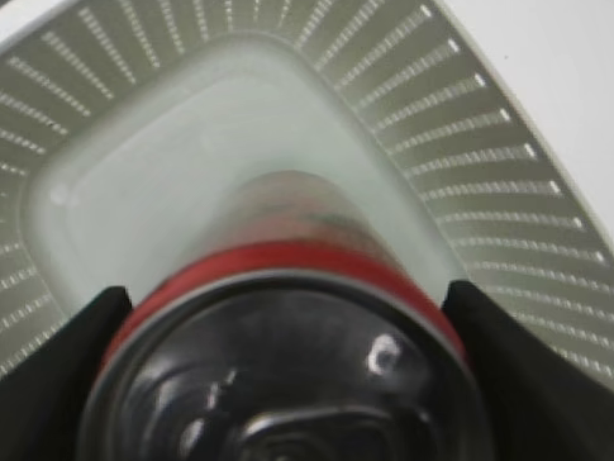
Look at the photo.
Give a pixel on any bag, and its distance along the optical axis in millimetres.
This photo doesn't show any bag.
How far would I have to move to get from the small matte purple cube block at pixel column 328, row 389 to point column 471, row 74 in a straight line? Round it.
I can't tell, because I don't see any small matte purple cube block.
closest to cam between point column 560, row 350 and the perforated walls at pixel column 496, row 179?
Between point column 560, row 350 and the perforated walls at pixel column 496, row 179, the one more in the foreground is the perforated walls at pixel column 496, row 179.
